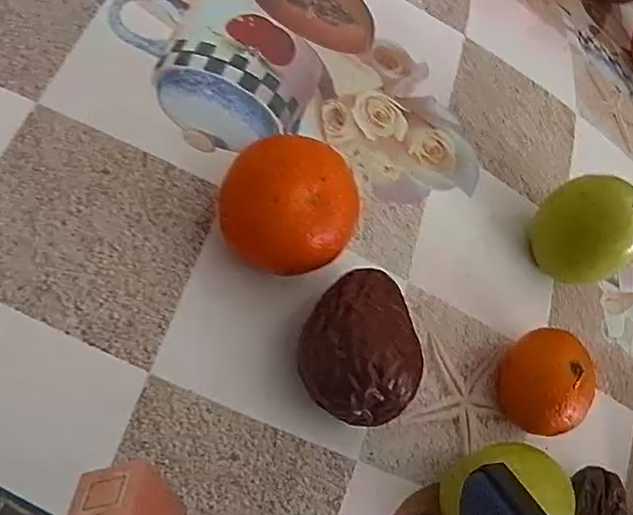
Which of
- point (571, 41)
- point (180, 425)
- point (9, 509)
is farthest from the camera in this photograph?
point (571, 41)

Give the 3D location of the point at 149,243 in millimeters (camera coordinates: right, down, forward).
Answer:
(-47, -4, 162)

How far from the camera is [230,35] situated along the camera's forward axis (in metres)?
0.20

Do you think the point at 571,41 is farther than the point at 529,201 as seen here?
Yes

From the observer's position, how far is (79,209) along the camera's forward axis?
156mm

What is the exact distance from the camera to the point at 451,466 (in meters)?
0.18

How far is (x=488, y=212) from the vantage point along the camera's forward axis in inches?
8.69

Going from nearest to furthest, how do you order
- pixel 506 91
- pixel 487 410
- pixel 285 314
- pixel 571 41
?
pixel 285 314, pixel 487 410, pixel 506 91, pixel 571 41

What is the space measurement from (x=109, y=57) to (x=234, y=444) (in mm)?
128

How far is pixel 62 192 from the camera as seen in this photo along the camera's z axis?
6.12 inches

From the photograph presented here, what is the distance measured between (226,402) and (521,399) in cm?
9.6

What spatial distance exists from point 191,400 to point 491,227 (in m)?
0.13

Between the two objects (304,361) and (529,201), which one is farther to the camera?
(529,201)

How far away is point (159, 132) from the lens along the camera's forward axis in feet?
0.57

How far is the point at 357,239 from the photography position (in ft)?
0.63

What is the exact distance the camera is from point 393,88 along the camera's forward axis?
0.22 m

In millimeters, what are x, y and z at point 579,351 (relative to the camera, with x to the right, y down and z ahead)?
(90, 30, 183)

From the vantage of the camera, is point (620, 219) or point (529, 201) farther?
point (529, 201)

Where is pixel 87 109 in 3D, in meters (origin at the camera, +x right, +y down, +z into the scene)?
(-0.069, -0.047, 0.167)

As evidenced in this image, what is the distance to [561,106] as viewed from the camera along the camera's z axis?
0.846 ft

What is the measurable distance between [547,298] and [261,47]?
145 mm

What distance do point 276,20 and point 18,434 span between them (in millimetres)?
168

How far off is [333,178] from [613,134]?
19.7 cm
